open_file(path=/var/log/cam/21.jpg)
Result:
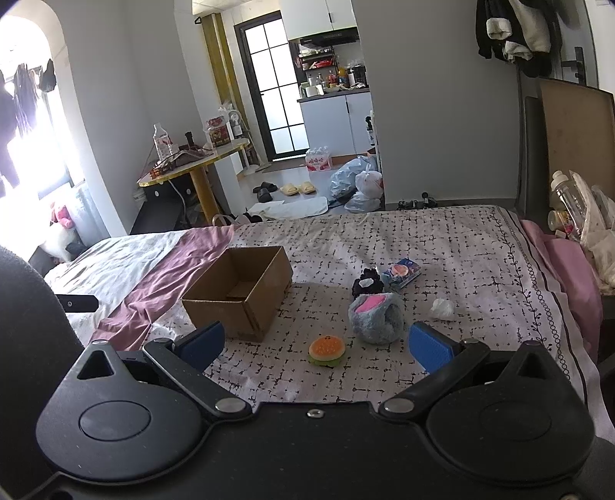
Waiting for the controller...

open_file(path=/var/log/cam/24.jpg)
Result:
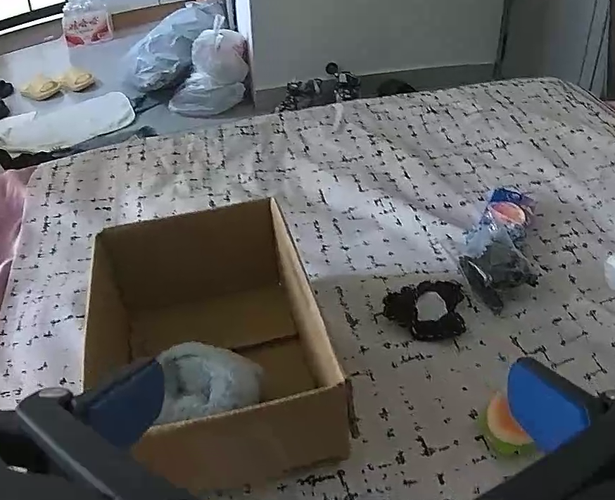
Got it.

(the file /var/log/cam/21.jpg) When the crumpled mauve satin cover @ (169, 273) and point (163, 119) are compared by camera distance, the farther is point (163, 119).
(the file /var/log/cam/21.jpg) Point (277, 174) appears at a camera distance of 3.05 m.
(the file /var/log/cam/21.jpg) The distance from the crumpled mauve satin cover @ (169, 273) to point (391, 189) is 1.40 m.
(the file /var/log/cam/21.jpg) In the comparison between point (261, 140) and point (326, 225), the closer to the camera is point (326, 225).
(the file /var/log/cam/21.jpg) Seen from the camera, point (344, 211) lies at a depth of 1.95 m.
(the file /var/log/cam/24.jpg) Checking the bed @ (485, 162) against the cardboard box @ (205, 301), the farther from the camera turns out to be the bed.
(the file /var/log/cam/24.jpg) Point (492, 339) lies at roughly 0.42 m from the camera.
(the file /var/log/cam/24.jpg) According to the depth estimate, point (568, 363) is 0.39 m from the camera.
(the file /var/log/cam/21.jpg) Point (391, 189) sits 1.75 m from the camera.
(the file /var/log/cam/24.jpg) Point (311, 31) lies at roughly 1.58 m from the camera.
